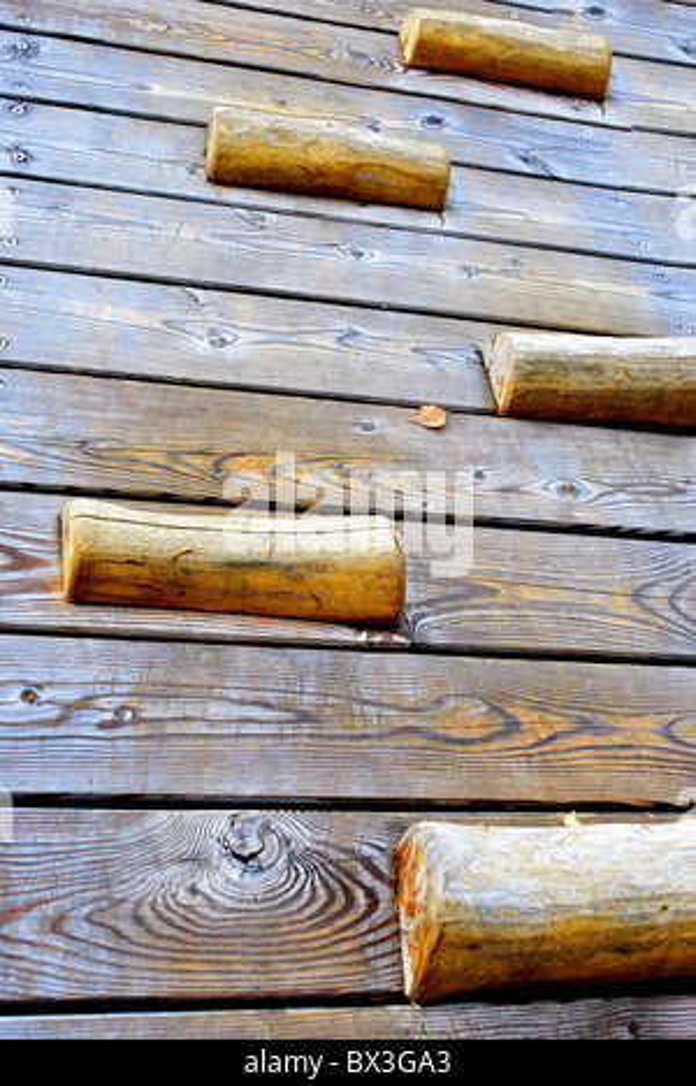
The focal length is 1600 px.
Measured along its longest side, the wooden log at (235, 562) is about 0.3 meters.
